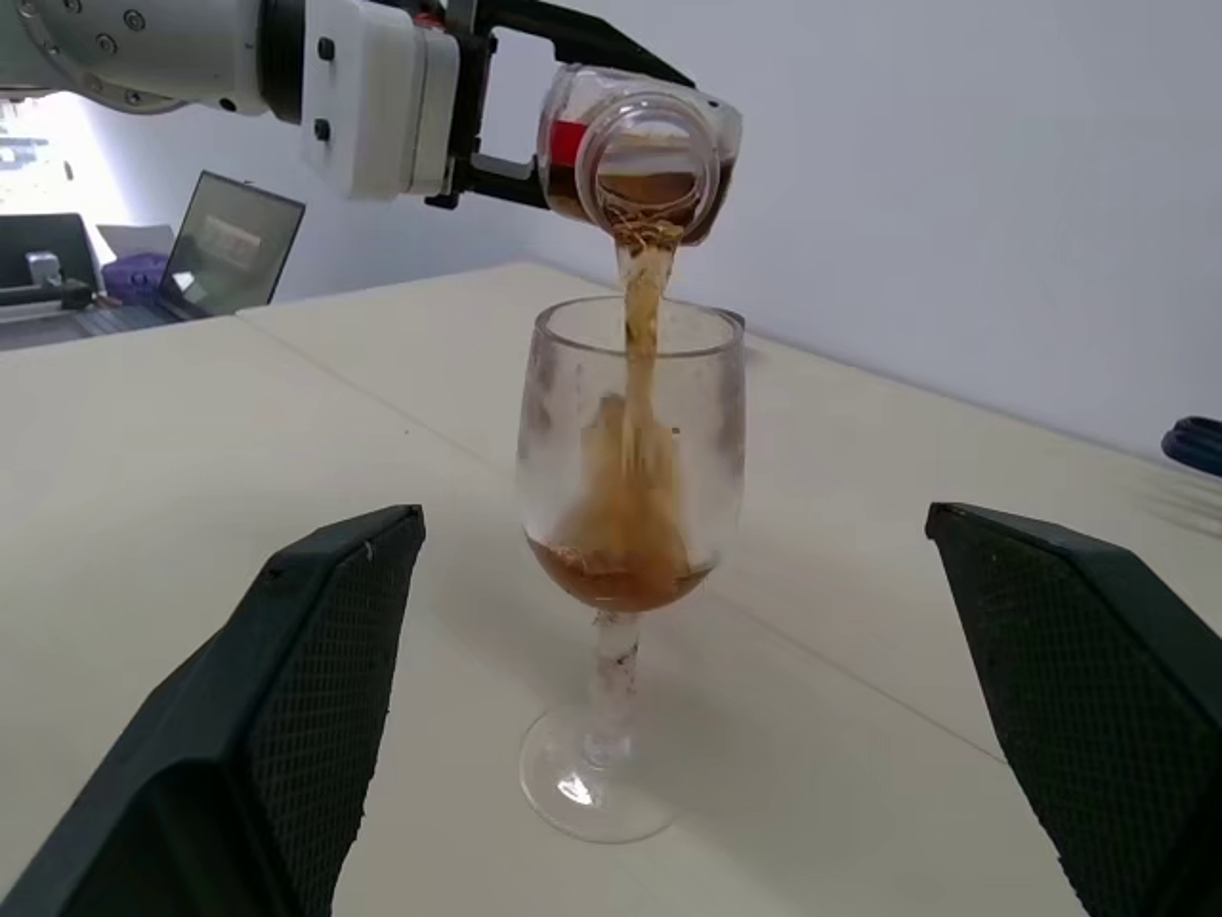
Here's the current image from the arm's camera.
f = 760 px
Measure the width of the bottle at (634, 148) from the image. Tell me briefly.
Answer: Best guess: 5.5 centimetres.
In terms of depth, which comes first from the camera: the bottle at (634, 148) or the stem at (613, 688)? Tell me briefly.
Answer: It looks like the bottle is nearer.
